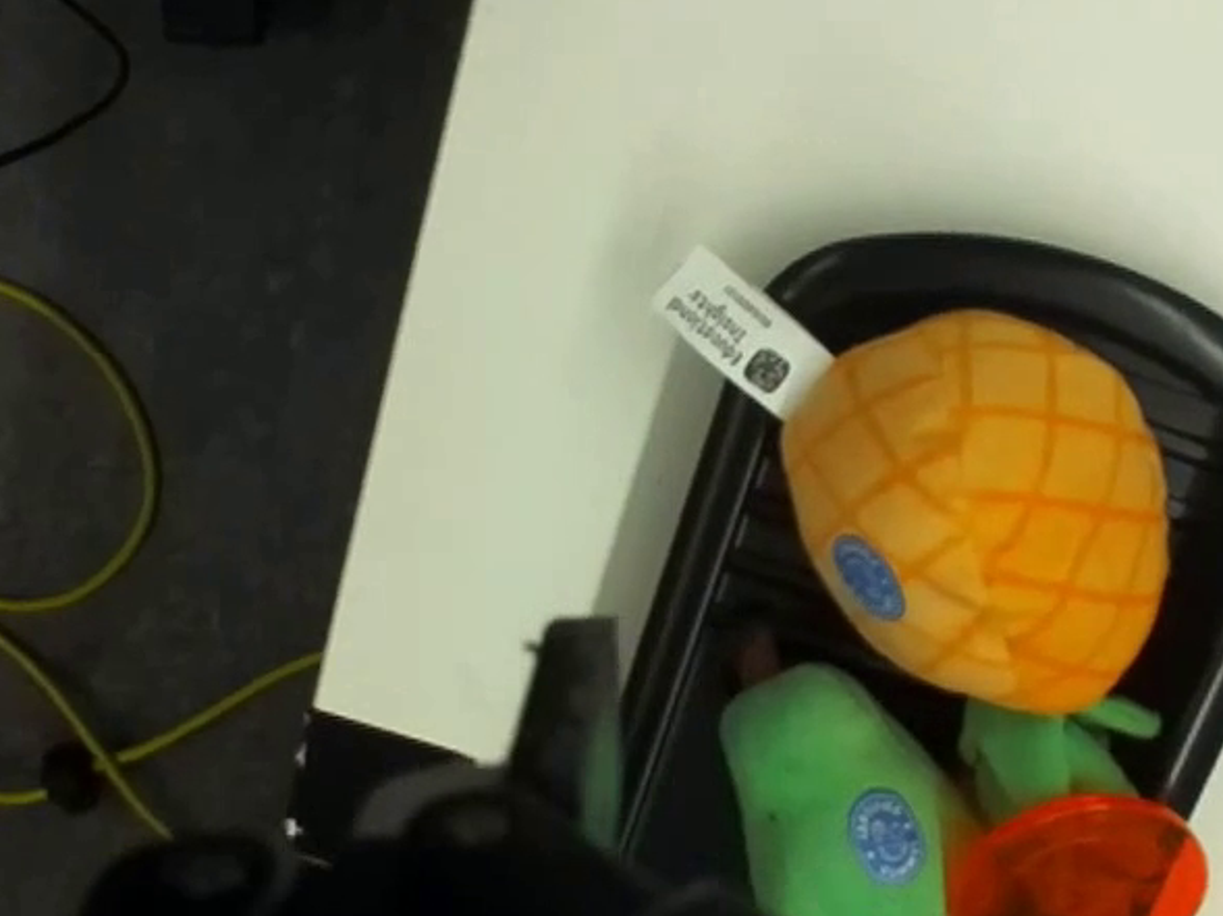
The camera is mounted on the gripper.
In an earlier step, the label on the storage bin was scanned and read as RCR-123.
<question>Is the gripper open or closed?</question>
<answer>It appears to be open.</answer>
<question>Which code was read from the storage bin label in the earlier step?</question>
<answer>The code read from the storage bin label was RCR-123.</answer>
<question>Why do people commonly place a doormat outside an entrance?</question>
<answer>A doormat allows people to wipe dirt and moisture from their shoes before entering.</answer>
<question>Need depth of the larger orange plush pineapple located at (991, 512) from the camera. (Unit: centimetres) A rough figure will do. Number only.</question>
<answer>32</answer>
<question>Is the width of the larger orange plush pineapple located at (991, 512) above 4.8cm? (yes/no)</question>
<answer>Yes</answer>
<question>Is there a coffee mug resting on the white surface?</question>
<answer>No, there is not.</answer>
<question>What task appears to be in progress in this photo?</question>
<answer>The robot appears to be handling or sorting soft toys in a container.</answer>
